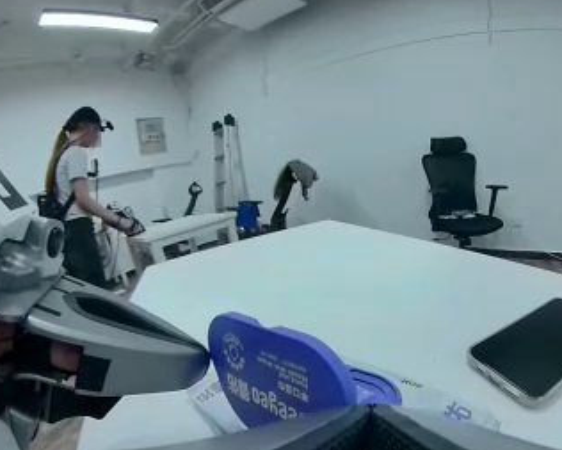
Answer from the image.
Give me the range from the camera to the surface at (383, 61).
231.9 cm

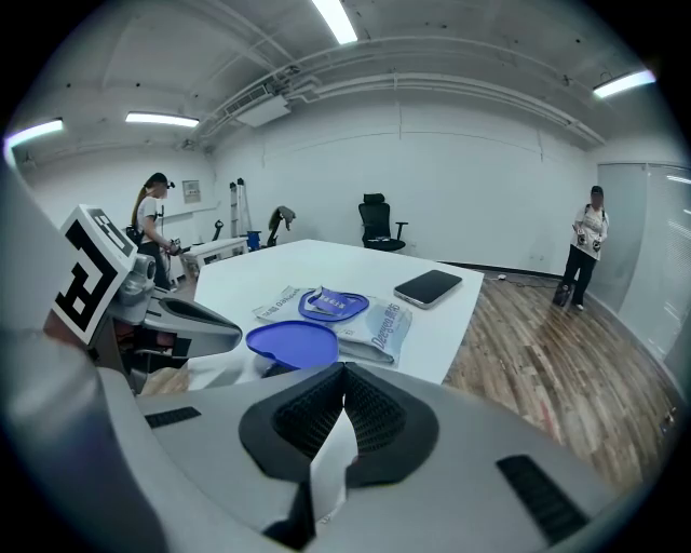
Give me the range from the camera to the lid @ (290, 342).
16.8 cm

